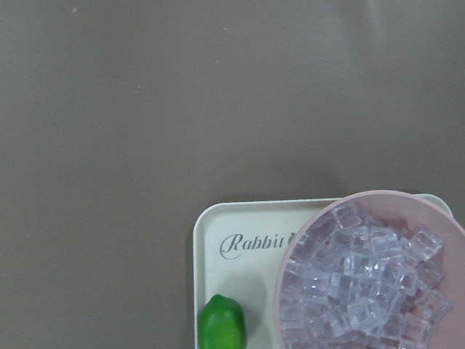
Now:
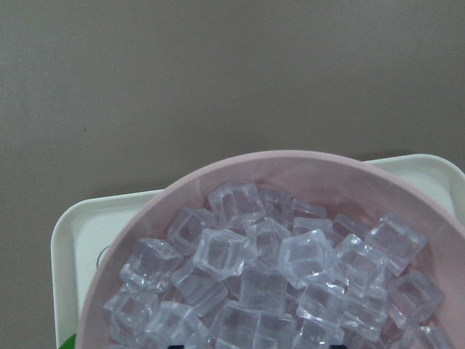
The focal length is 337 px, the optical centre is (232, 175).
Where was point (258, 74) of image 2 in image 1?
[333, 132]
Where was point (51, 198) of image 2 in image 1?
[186, 199]
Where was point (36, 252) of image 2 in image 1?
[173, 237]
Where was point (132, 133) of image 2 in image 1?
[248, 160]
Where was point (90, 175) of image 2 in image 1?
[217, 186]
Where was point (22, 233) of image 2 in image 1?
[162, 223]
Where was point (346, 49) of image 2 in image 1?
[386, 125]
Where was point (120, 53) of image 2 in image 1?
[242, 103]
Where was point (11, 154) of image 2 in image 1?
[156, 164]
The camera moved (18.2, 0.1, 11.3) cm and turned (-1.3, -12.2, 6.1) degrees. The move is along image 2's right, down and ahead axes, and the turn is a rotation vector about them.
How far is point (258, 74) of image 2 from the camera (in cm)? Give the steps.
Same point in image 1: (333, 132)
Lens distortion: small
Without the rotation = (333, 132) rotated by (1.3, 12.2, -6.1) degrees = (412, 104)
Disparity in x = 412 - 258 = 154 px
Pixels from centre = 412 - 232 = 180 px
Depth = (focal length * move right - pixels from centre * move ahead) / disparity = (337 * 18.2 - 180 * 11.3) / 154 = (6133.4 - 2034) / 154 = 4099.4 / 154 = 26.6 cm
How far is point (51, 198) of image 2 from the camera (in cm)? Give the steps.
Same point in image 1: (186, 199)
Lens distortion: small
Without the rotation = (186, 199) rotated by (1.3, 12.2, -6.1) degrees = (260, 192)
Disparity in x = 260 - 51 = 209 px
Pixels from centre = 260 - 232 = 28 px
Depth = (focal length * move right - pixels from centre * move ahead) / disparity = (337 * 18.2 - 28 * 11.3) / 209 = (6133.4 - 316.4) / 209 = 5817 / 209 = 27.8 cm
